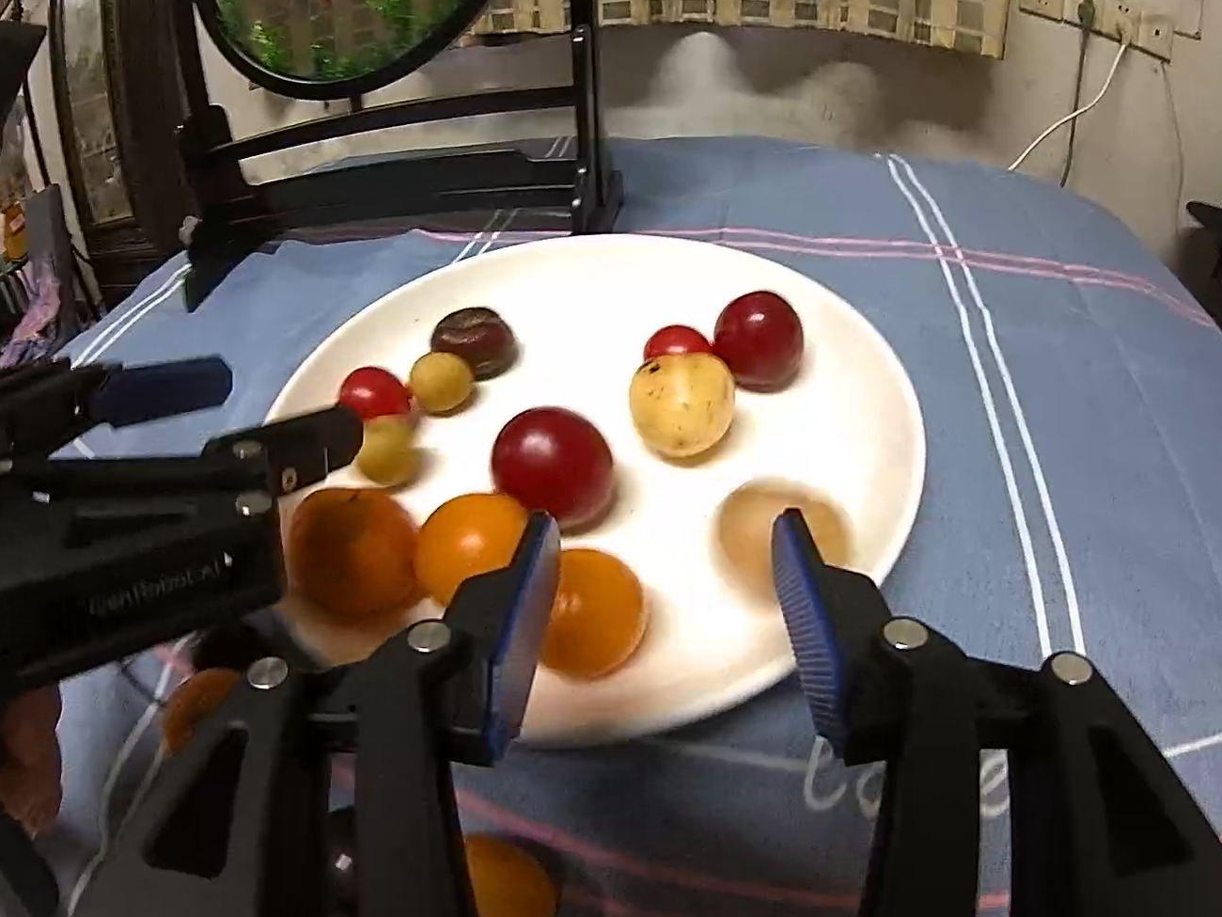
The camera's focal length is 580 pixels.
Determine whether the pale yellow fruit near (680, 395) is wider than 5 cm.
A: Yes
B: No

B

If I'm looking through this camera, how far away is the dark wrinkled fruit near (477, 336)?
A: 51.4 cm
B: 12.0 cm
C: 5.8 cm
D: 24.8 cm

D

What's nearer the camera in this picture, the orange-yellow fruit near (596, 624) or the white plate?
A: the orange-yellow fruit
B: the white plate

A

